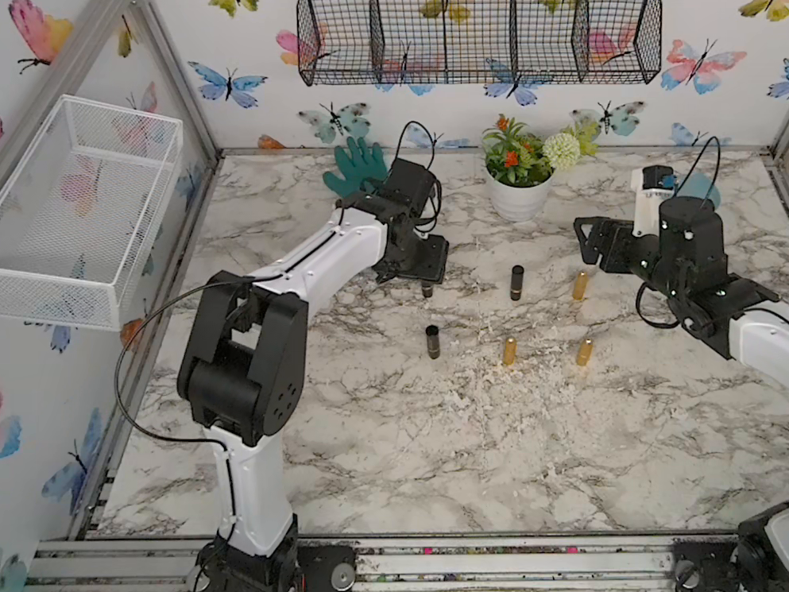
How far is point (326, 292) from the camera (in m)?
0.598
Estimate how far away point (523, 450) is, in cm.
86.1
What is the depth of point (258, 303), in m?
0.539
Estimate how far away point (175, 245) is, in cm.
114.5
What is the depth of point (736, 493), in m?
0.823
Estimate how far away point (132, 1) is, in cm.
95.5
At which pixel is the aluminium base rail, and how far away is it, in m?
(68, 577), 0.763 m
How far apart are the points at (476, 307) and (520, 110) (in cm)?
42.3
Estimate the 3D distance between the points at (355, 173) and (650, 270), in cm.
66.3
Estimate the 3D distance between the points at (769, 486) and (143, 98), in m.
1.160
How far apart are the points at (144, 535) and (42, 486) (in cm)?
15.3
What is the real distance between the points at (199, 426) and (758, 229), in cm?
98.2
